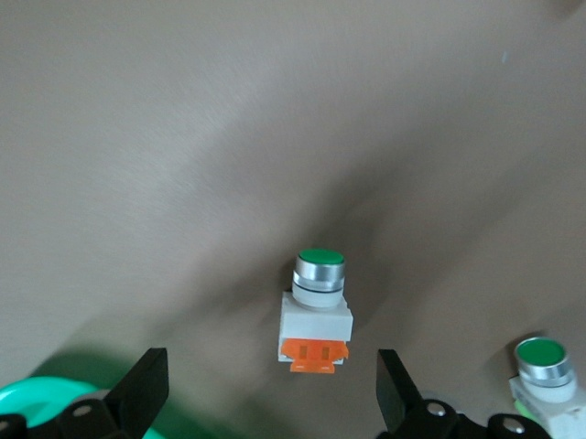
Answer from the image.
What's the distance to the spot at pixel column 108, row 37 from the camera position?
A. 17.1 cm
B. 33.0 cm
A.
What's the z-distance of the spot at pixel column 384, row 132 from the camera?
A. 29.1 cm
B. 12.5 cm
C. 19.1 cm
C.
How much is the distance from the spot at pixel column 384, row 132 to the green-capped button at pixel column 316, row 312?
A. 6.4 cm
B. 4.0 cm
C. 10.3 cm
C.
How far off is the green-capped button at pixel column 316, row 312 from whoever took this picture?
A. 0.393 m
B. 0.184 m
B.
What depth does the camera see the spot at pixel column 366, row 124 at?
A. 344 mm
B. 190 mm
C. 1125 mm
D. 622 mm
B.
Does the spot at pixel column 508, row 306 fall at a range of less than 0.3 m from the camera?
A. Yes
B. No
A.
